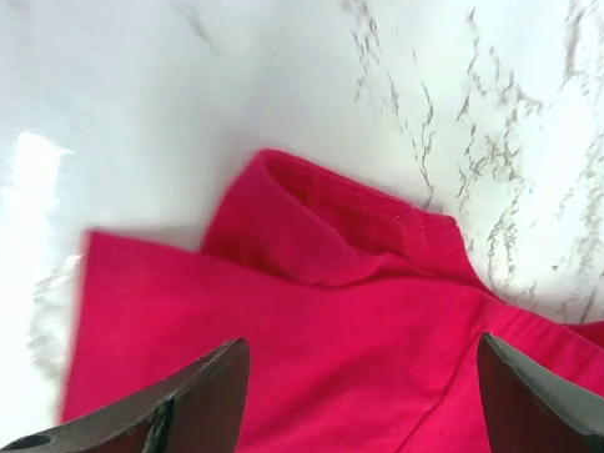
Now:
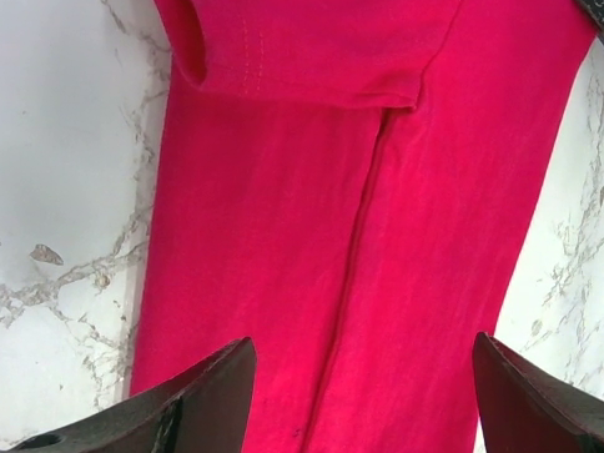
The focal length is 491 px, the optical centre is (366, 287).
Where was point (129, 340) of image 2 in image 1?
out of view
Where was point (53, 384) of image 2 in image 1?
out of view
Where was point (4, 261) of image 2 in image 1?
out of view
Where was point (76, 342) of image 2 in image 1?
out of view
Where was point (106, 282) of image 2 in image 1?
out of view
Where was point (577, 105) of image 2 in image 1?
hidden
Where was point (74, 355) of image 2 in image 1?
out of view
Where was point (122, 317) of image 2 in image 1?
out of view
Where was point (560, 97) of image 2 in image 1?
hidden
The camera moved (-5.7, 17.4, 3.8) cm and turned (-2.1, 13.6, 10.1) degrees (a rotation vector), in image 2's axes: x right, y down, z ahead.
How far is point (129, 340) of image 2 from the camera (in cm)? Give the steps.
Same point in image 1: out of view, so can't triangulate
Depth by eye ~ 18.1 cm
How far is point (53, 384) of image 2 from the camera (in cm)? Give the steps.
Same point in image 1: out of view, so can't triangulate
Depth by eye ~ 16.9 cm
